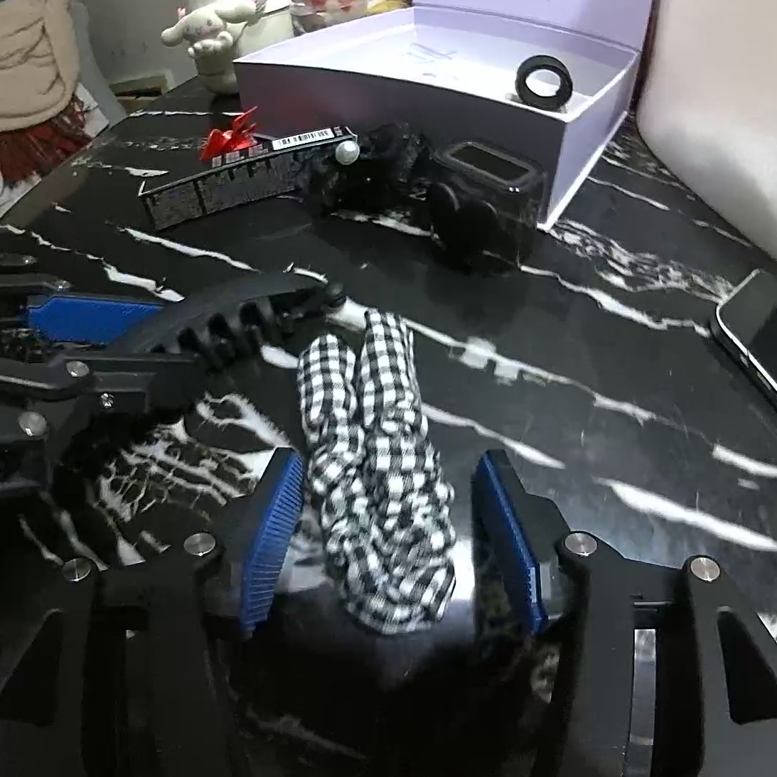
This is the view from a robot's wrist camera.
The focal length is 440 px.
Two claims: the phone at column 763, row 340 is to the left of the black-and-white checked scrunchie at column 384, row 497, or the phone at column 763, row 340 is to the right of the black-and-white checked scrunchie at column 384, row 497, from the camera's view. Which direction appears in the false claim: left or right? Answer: left
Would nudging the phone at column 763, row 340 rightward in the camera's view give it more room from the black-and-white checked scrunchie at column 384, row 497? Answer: yes
